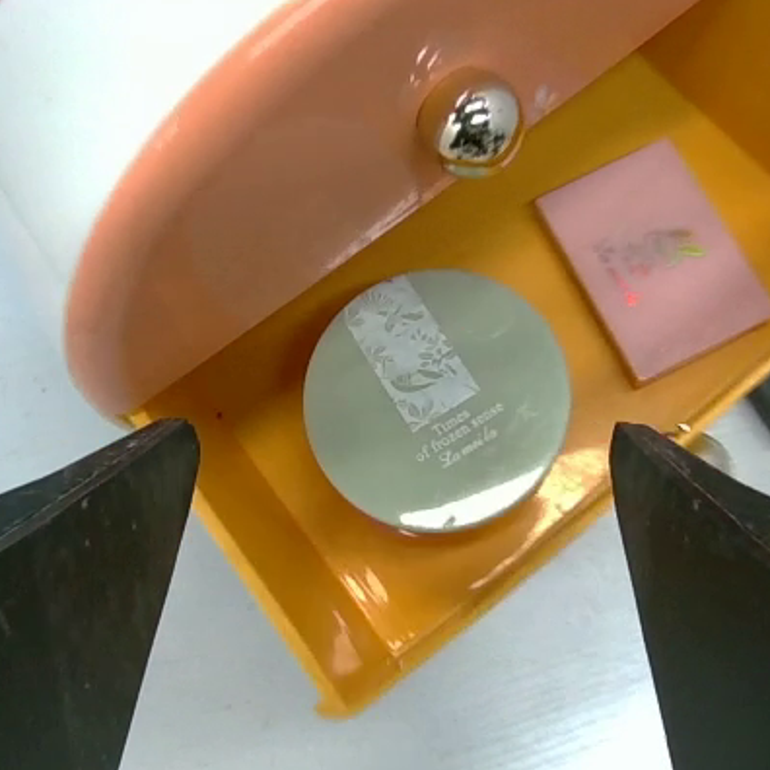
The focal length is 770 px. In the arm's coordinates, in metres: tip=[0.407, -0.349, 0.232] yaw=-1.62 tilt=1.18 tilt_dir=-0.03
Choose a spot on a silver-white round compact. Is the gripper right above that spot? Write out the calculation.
Silver-white round compact: at (434, 397)
Spot straight below the gripper: (419, 481)
Gap right in the picture ≈ 0.004 m
Gap up in the picture ≈ 0.023 m
Picture right, in the arm's axes = (cos(yaw), sin(yaw)) = (cos(-1.62), sin(-1.62)) = (-0.049, -0.999)
Picture up, in the arm's axes = (-sin(yaw), cos(yaw)) = (0.999, -0.049)
Move = gap right * picture right + gap up * picture up = 0.004 * (-0.049, -0.999) + 0.023 * (0.999, -0.049) = (0.023, -0.005) m
New position = tip + move = (0.407, -0.349) + (0.023, -0.005) = (0.430, -0.354) m
Distance to move = sqrt(0.023^2 + (-0.005)^2) = 0.024 m
Lined up (within 0.02 m)? 0.024 >= 0.02, so no
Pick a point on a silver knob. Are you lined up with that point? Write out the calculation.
Silver knob: at (475, 125)
Spot straight below the gripper: (419, 481)
Gap right in the picture ≈ 0.016 m
Gap up in the picture ≈ 0.065 m
Picture right, in the arm's axes = (cos(yaw), sin(yaw)) = (cos(-1.62), sin(-1.62)) = (-0.049, -0.999)
Picture up, in the arm's axes = (-sin(yaw), cos(yaw)) = (0.999, -0.049)
Move = gap right * picture right + gap up * picture up = 0.016 * (-0.049, -0.999) + 0.065 * (0.999, -0.049) = (0.064, -0.019) m
New position = tip + move = (0.407, -0.349) + (0.064, -0.019) = (0.471, -0.368) m
Distance to move = sqrt(0.064^2 + (-0.019)^2) = 0.067 m
Lined up (within 0.02 m)? 0.067 >= 0.02, so no
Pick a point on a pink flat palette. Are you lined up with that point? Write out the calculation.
Pink flat palette: at (656, 259)
Spot straight below the gripper: (419, 481)
Gap right in the picture ≈ 0.077 m
Gap up in the picture ≈ 0.078 m
Picture right, in the arm's axes = (cos(yaw), sin(yaw)) = (cos(-1.62), sin(-1.62)) = (-0.049, -0.999)
Picture up, in the arm's axes = (-sin(yaw), cos(yaw)) = (0.999, -0.049)
Move = gap right * picture right + gap up * picture up = 0.077 * (-0.049, -0.999) + 0.078 * (0.999, -0.049) = (0.074, -0.081) m
New position = tip + move = (0.407, -0.349) + (0.074, -0.081) = (0.481, -0.430) m
Distance to move = sqrt(0.074^2 + (-0.081)^2) = 0.110 m
Lined up (within 0.02 m)? 0.110 >= 0.02, so no
